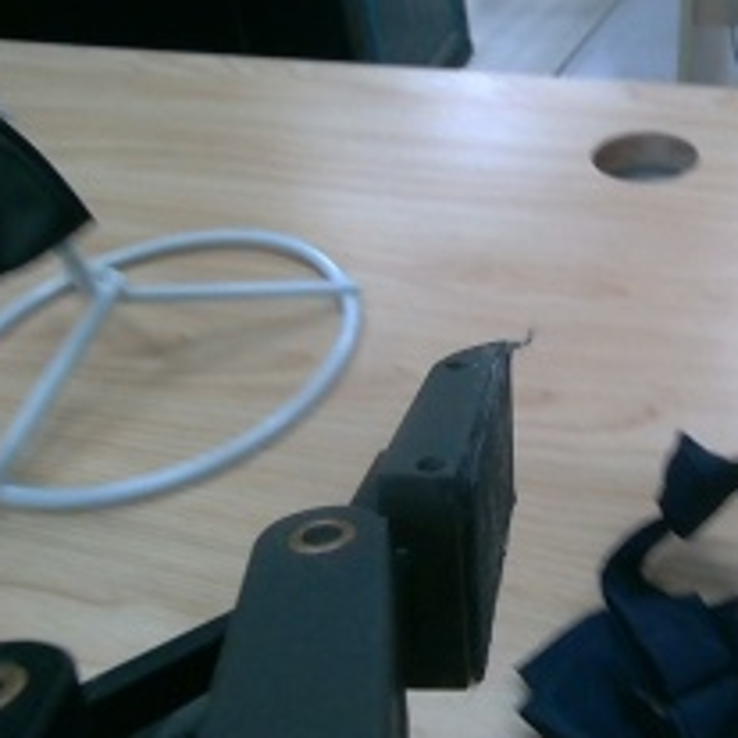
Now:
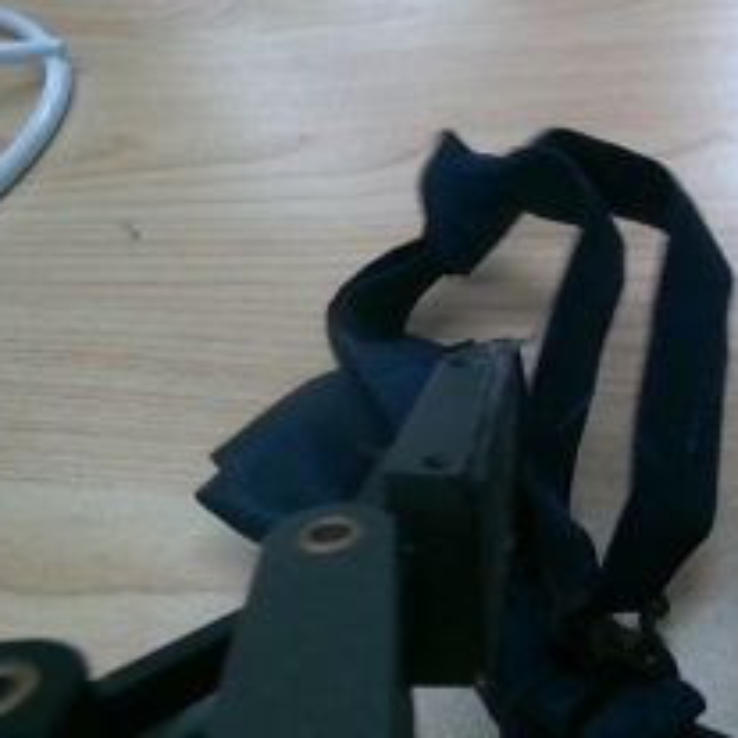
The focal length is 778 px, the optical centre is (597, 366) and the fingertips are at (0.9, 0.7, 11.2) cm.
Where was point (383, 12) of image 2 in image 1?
[601, 290]
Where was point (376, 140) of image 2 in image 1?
[605, 404]
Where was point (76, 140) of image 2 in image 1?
[367, 366]
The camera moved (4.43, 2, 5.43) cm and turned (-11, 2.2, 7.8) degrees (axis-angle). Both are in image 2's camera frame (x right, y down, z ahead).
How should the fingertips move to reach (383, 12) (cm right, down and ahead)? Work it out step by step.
Match in image 1: (601, 290)
Lens distortion: small
Corrected for the turn = (601, 290) rotated by (11, -2.2, -7.8) degrees = (549, 137)
Parallax in x = 549 - 383 = 166 px
Pixels from centre = 549 - 597 = -48 px
Depth = (focal length * move right - pixels from centre * move ahead) / parallax = (778 * 4.43 - (-48) * 5.43) / 166 = (3446.54 - (-260.64)) / 166 = 3707.18 / 166 = 22.3 cm
Right of the camera = (x - centre x) * depth / focal length = (383 - 597) * 22.3 / 778 = -6.1 cm
Down from the camera = (y - centre y) * depth / focal length = (12 - 366) * 22.3 / 778 = -10.1 cm
Offset = (right, down, depth) - fingertips = (-6.1, -10.1, 22.3) - (0.9, 0.7, 11.2) = (-7.0, -10.8, 11.1) cm
If I closed now, would that point be between the fingertips? no
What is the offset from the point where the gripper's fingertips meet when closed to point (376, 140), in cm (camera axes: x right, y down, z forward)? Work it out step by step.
Match in image 1: (605, 404)
Lens distortion: small
Corrected for the turn = (605, 404) rotated by (11, -2.2, -7.8) degrees = (570, 255)
Parallax in x = 570 - 376 = 194 px
Pixels from centre = 570 - 597 = -27 px
Depth = (focal length * move right - pixels from centre * move ahead) / parallax = (778 * 4.43 - (-27) * 5.43) / 194 = (3446.54 - (-146.61)) / 194 = 3593.15 / 194 = 18.5 cm
Right of the camera = (x - centre x) * depth / focal length = (376 - 597) * 18.5 / 778 = -5.3 cm
Down from the camera = (y - centre y) * depth / focal length = (140 - 366) * 18.5 / 778 = -5.4 cm
Offset = (right, down, depth) - fingertips = (-5.3, -5.4, 18.5) - (0.9, 0.7, 11.2) = (-6.2, -6.1, 7.3) cm
If I closed now, would that point be between the fingertips? no
